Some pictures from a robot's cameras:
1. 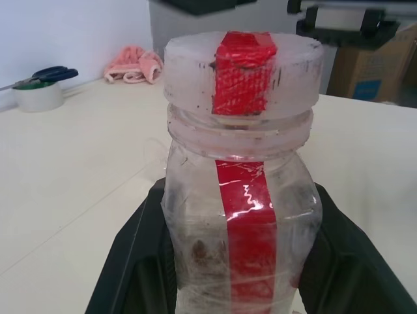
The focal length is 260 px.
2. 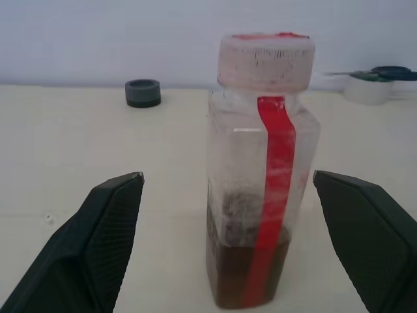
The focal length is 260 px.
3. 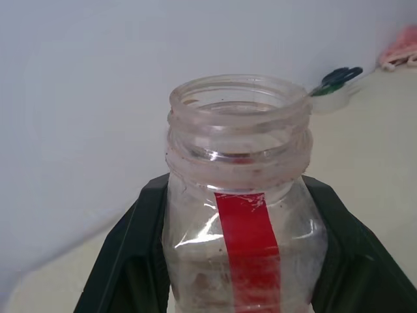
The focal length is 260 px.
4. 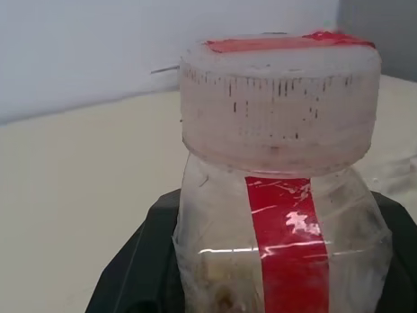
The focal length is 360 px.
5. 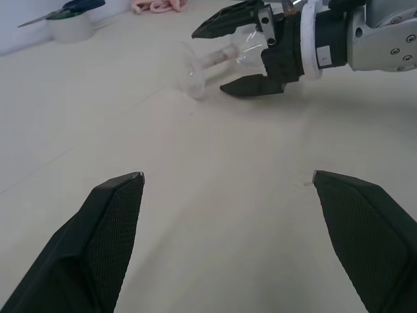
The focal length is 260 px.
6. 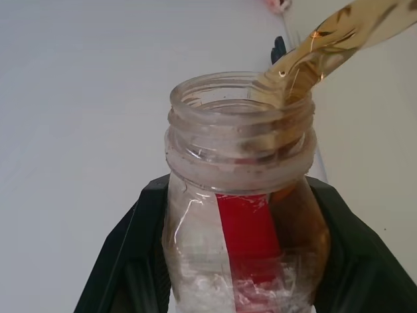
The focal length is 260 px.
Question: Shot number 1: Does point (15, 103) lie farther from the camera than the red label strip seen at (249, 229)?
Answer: Yes.

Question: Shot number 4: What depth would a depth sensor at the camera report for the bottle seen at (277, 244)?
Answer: Around 0.059 metres.

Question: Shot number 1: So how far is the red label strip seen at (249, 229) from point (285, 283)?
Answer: Around 0.023 metres.

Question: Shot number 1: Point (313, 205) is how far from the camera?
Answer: Around 0.064 metres.

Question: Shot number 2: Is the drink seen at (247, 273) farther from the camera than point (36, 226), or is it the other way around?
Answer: Point (36, 226).

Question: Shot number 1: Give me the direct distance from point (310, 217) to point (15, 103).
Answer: Around 0.653 metres.

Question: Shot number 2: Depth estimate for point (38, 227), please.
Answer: Around 0.223 metres.

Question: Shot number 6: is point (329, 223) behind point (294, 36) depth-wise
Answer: No.

